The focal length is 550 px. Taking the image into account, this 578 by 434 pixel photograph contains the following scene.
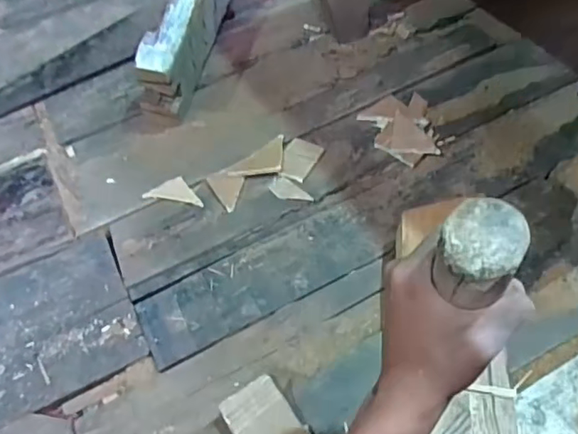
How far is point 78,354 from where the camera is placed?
63.6 centimetres

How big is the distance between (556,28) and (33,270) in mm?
857

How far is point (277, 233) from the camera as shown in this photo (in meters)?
0.706

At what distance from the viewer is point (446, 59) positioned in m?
0.839

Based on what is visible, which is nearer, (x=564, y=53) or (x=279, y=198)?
(x=279, y=198)

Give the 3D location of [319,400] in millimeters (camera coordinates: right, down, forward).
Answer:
(32, 191, 572)

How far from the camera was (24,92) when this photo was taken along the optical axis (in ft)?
2.904

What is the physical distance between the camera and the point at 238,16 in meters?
0.969

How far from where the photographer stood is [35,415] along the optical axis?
0.603 m

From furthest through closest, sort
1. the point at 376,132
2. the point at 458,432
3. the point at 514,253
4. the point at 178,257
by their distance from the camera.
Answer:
1. the point at 376,132
2. the point at 178,257
3. the point at 458,432
4. the point at 514,253

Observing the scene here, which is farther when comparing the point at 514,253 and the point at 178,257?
the point at 178,257

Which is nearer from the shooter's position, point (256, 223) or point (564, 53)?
point (256, 223)

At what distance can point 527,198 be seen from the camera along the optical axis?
2.322 ft

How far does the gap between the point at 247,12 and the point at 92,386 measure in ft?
2.212

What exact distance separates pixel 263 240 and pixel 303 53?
14.44 inches

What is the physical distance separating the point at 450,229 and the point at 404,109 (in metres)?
0.529

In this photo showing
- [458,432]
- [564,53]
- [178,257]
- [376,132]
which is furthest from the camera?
[564,53]

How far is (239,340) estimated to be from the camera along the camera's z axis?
2.042 ft

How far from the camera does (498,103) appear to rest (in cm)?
80.5

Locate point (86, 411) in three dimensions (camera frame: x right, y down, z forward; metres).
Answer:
(-0.224, 0.215, 0.607)

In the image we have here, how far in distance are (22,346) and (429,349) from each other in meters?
0.507

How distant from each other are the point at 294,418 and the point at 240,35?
2.117 ft

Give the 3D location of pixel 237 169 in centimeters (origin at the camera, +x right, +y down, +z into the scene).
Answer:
(-7.2, -6.5, 76.1)
